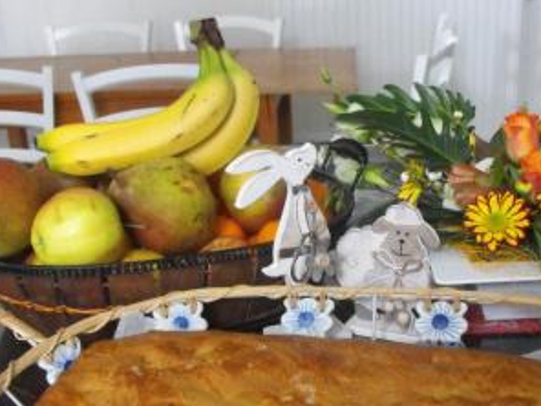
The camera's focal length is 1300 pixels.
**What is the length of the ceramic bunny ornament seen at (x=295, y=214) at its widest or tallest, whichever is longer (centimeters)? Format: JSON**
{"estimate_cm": 9.7}

